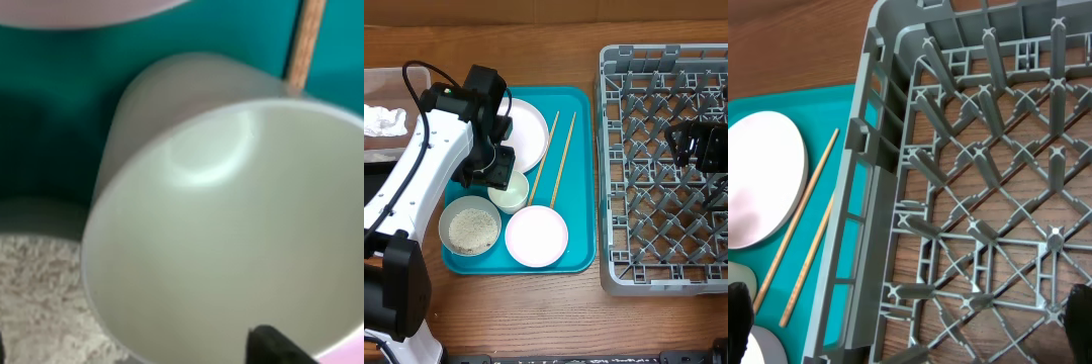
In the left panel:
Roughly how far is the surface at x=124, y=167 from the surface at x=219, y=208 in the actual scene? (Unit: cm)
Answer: 8.9 cm.
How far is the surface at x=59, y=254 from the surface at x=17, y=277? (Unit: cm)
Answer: 2.0 cm.
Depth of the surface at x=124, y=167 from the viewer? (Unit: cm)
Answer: 10.1 cm.
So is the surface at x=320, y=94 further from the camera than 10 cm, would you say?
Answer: Yep.
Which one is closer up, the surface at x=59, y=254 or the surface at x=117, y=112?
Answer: The surface at x=117, y=112.
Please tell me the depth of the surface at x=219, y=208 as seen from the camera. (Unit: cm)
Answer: 18.5 cm.
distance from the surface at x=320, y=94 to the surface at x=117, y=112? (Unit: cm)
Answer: 7.6 cm.
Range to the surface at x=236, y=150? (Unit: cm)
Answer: 19.2 cm.
